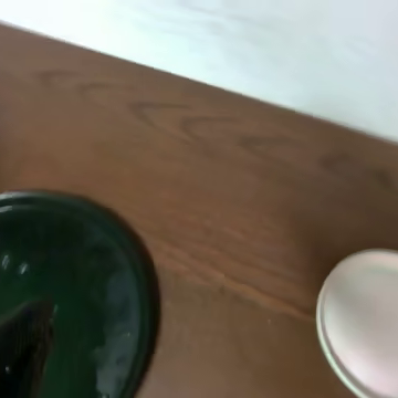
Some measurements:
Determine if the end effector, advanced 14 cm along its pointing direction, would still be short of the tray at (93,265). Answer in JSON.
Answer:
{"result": true}
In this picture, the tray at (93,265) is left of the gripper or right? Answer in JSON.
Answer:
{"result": "left"}
